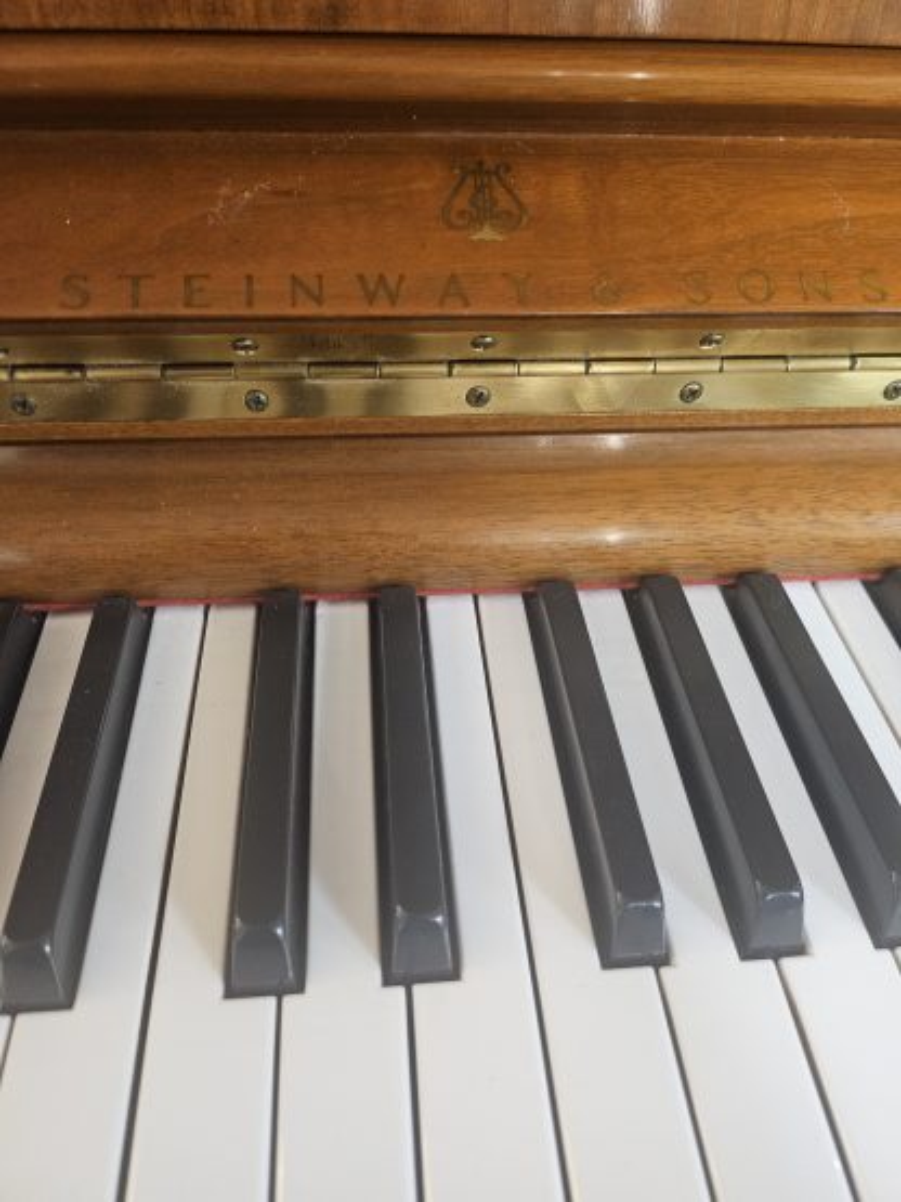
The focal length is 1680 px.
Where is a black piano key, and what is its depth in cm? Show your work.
Position in the image: (273, 808)
Edge pixels: (265, 990), (286, 592)
Apparent size = sqrt((286 - 265)**2 + (990 - 592)**2) = 399 px
Actual size ~ 8.3 cm
Distance from the camera = focal length * actual size / apparent size = 1680 * 8.3 / 399 = 34.9 cm
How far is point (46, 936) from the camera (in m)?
0.328
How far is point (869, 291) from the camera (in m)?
0.388
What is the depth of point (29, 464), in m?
0.401
